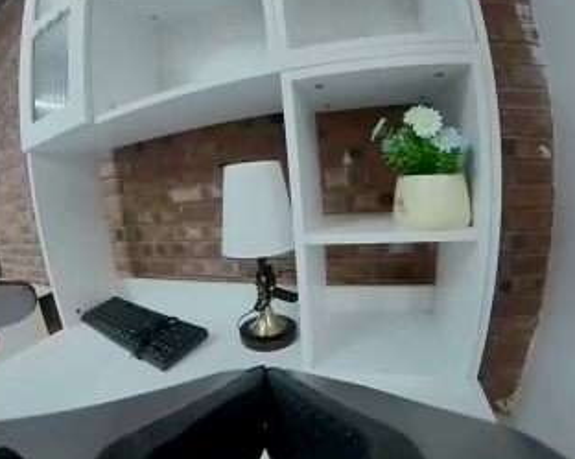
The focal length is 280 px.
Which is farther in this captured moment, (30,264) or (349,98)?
(30,264)

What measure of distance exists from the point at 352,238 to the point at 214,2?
0.681 m

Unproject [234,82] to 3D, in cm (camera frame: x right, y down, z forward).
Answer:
(-8.0, -23.2, 40.5)

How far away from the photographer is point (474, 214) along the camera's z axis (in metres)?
0.368

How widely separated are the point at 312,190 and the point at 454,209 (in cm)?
23.1

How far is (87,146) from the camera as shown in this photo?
65.9 cm

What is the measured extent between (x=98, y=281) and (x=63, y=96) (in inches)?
21.84

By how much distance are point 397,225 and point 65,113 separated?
2.278ft

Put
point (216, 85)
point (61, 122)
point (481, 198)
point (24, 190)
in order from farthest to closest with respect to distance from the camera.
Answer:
point (24, 190), point (61, 122), point (216, 85), point (481, 198)

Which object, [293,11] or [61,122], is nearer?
[293,11]

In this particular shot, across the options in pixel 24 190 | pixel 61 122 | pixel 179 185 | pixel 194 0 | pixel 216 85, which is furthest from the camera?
pixel 24 190

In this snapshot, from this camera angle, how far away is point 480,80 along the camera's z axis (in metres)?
0.316

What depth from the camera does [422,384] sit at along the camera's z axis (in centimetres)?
40.3

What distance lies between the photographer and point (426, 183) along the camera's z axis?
371 mm

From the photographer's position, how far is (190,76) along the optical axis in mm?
663

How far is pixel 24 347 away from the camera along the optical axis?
856 mm

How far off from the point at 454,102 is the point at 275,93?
30.8cm

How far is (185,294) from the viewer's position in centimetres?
78.3

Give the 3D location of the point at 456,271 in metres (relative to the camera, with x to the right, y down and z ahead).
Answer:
(0.303, 0.074, 0.459)

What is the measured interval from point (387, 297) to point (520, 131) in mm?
524

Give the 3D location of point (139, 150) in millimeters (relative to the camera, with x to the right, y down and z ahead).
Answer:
(-477, -260, 817)

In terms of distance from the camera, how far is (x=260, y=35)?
0.601 m

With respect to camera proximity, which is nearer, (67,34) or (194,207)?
(67,34)
